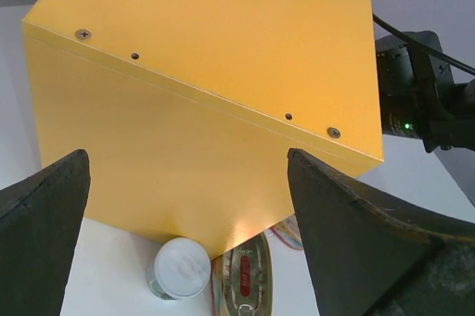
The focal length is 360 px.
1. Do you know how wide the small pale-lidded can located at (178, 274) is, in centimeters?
7
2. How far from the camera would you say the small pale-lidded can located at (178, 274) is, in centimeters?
42
